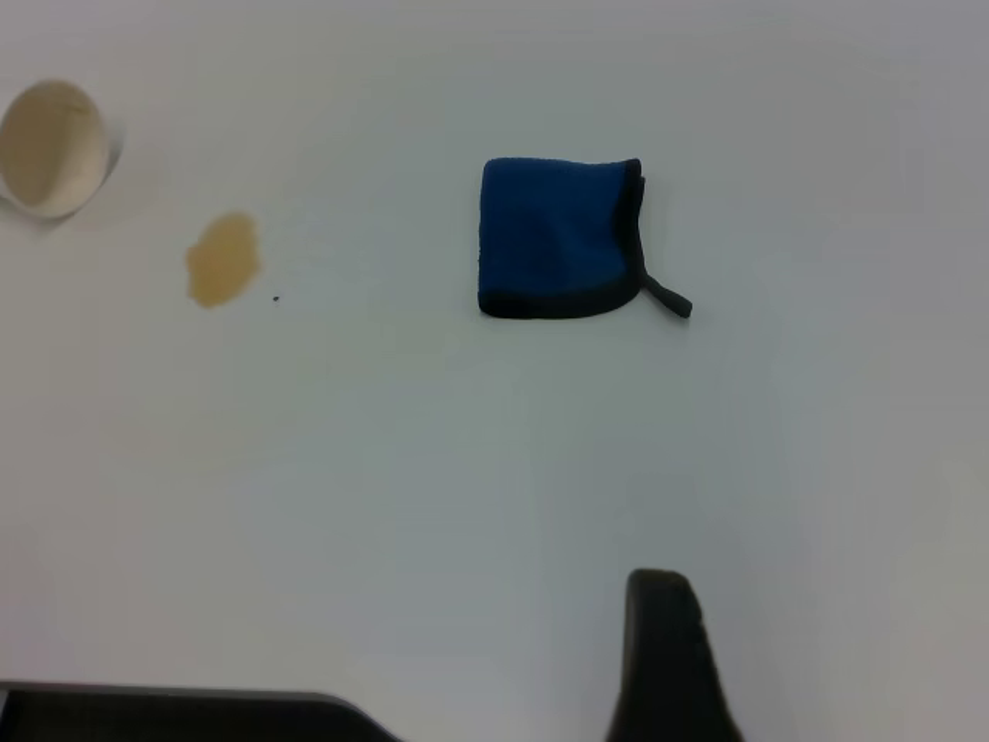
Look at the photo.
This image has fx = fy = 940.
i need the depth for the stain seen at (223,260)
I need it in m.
The camera is 0.617 metres from the stain seen at (223,260).

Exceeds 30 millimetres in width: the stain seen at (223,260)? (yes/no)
yes

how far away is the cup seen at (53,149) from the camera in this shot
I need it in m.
Its depth is about 0.641 metres.

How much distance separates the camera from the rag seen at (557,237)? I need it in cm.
It's roughly 60.0 centimetres from the lens.

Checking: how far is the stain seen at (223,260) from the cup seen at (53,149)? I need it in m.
It comes to 0.145 metres.

